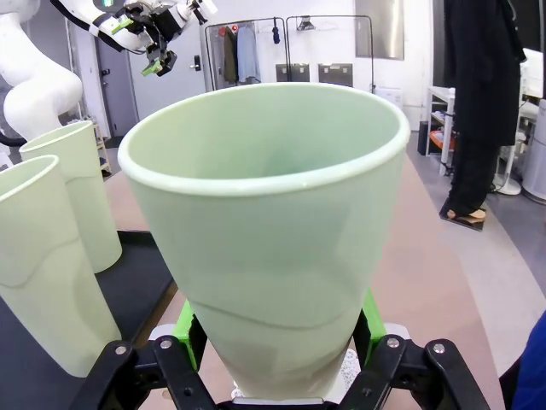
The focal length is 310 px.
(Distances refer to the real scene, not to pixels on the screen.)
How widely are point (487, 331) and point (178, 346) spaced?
1.475 metres

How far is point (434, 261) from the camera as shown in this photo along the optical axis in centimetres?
29.3

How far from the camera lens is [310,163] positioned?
0.120m

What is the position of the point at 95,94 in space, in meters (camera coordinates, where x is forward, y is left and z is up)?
(3.970, 2.797, 1.873)

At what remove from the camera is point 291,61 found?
3.415 m

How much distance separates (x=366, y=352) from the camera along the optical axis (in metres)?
0.105

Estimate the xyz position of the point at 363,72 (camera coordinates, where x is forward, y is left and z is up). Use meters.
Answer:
(3.343, -1.047, 1.716)

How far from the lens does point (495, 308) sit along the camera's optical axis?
1.183m

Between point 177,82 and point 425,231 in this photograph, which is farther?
point 177,82

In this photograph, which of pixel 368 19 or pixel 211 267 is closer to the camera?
pixel 211 267

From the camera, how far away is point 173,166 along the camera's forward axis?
0.333 ft

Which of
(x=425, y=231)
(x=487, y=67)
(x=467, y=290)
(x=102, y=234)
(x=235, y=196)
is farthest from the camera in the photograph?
(x=487, y=67)

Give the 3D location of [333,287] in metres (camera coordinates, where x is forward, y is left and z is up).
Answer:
(0.075, -0.015, -0.018)

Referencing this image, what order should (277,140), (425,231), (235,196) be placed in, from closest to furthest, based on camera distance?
(235,196)
(277,140)
(425,231)

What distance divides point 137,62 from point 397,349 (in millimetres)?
4556

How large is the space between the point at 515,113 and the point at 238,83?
10.131 ft

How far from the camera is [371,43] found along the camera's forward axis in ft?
10.293

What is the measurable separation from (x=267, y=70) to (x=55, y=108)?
3387mm

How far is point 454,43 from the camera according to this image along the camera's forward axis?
58.76 inches

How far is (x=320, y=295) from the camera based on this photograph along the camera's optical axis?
0.075 m

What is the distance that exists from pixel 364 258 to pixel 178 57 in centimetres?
422.5

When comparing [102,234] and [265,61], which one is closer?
[102,234]

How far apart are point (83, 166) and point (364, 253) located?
286 millimetres
